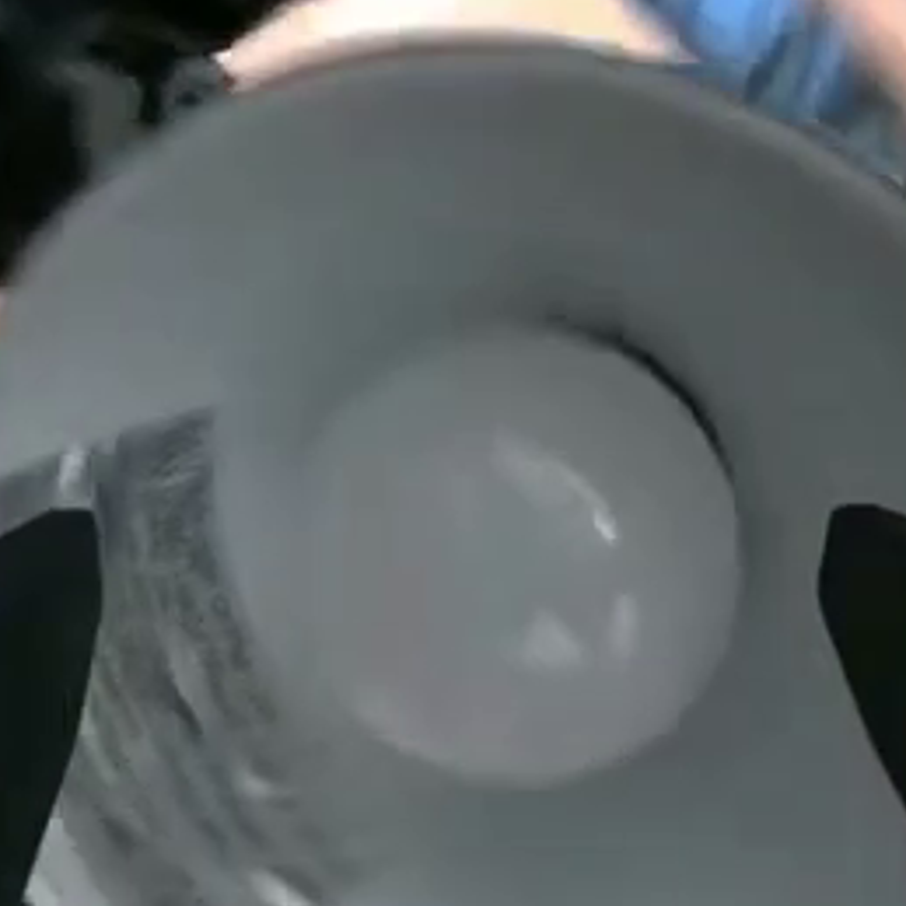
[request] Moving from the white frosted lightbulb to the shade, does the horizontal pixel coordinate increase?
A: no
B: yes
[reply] A: no
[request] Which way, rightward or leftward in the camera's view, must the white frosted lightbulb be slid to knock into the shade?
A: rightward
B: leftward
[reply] B: leftward
